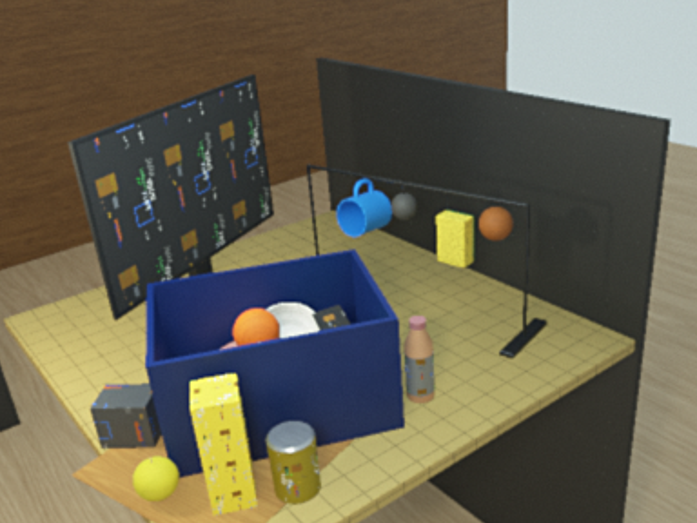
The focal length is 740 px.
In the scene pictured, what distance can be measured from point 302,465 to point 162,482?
0.224m

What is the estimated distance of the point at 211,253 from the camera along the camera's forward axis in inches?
66.30

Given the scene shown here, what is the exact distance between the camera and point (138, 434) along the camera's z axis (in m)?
1.288

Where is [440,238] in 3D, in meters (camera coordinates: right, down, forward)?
(0.188, -0.046, 1.511)

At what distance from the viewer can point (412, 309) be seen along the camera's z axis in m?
1.677

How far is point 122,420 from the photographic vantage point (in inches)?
50.30

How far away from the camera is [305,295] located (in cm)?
146.6

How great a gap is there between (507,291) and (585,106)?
483mm

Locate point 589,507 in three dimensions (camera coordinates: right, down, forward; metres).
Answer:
(0.583, 0.596, 1.750)

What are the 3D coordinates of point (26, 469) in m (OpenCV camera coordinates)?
(-1.104, 0.714, 2.563)

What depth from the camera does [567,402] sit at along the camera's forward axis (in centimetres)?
170.1

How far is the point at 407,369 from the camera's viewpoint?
1.336 m

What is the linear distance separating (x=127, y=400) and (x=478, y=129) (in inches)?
37.12

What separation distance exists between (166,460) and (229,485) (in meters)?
0.125

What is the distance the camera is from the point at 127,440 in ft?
4.251

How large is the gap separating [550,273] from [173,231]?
2.687 feet

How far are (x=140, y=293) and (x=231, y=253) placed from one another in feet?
1.868

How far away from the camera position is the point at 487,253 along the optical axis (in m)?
1.770
